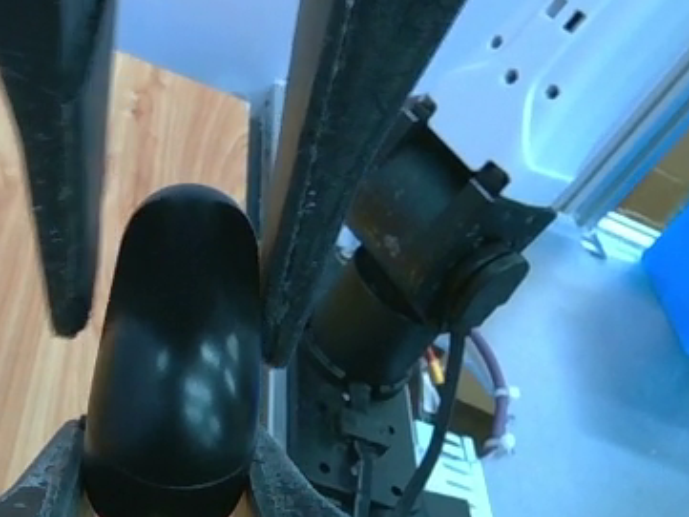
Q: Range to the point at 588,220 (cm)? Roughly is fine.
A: 79 cm
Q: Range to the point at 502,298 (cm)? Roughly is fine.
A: 40 cm
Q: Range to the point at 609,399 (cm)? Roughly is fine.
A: 60 cm
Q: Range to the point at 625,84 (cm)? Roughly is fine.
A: 37 cm
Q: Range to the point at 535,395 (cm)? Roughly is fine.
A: 56 cm
